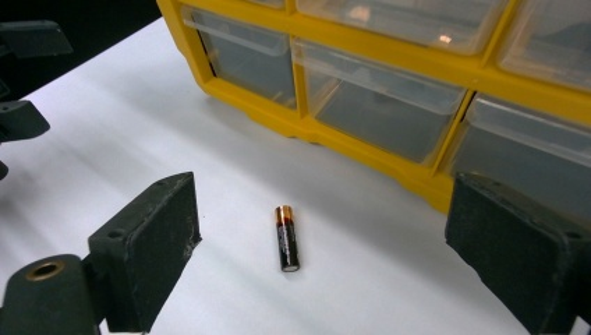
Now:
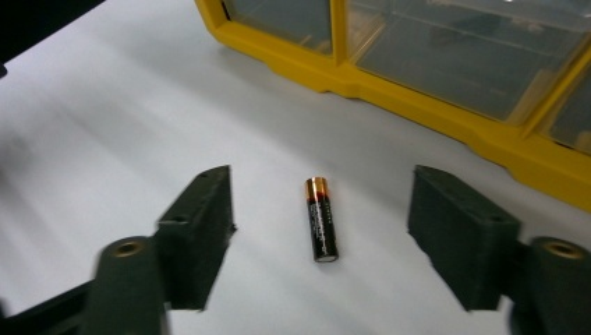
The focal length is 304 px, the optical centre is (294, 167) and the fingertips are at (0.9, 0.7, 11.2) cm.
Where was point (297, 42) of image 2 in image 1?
[270, 98]
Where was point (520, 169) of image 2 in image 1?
[432, 199]
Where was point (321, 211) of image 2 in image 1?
[287, 232]
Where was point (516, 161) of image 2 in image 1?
[429, 193]
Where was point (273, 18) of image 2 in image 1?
[251, 79]
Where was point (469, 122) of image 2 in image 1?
[396, 163]
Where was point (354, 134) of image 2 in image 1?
[315, 172]
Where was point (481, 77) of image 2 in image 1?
[402, 131]
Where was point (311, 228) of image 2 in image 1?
[279, 244]
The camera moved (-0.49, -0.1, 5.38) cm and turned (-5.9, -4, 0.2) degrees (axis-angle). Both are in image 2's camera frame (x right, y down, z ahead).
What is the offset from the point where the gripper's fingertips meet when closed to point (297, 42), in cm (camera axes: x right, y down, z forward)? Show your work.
Match in image 1: (270, 98)
Lens distortion: small
With the camera's turn undone = (270, 98) rotated by (5.9, 4, -0.2) degrees = (291, 64)
Parallax in y = 64 - 42 = 22 px
Pixels from centre = 64 - 167 = -103 px
Depth = (focal length * move down - pixels from centre * move ahead) / parallax = (304 * (-0.1) - (-103) * 5.38) / 22 = (-30.4 - (-554.14)) / 22 = 523.74 / 22 = 23.8 cm
Right of the camera = (x - centre x) * depth / focal length = (297 - 294) * 23.8 / 304 = 0.2 cm
Down from the camera = (y - centre y) * depth / focal length = (42 - 167) * 23.8 / 304 = -9.8 cm
From the fingertips = (right, down, depth) - fingertips = (0.2, -9.8, 23.8) - (0.9, 0.7, 11.2) = (-0.7, -10.5, 12.6) cm
Would closing now pinch that exact spot? no
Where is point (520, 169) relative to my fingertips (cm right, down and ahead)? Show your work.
Match in image 1: (432, 199)
Lens distortion: small
With the camera's turn undone = (432, 199) rotated by (5.9, 4, -0.2) degrees = (458, 168)
Parallax in x = 458 - 520 = -62 px
Pixels from centre = 458 - 294 = 164 px
Depth = (focal length * move right - pixels from centre * move ahead) / parallax = (304 * (-0.49) - 164 * 5.38) / (-62) = (-148.96 - 882.32) / (-62) = -1031.28 / (-62) = 16.6 cm
Right of the camera: about 12.5 cm
Down from the camera: about 0.1 cm
From the fingertips = (right, down, depth) - fingertips = (12.5, 0.1, 16.6) - (0.9, 0.7, 11.2) = (11.6, -0.6, 5.4) cm
Would closing now pinch that exact spot? no
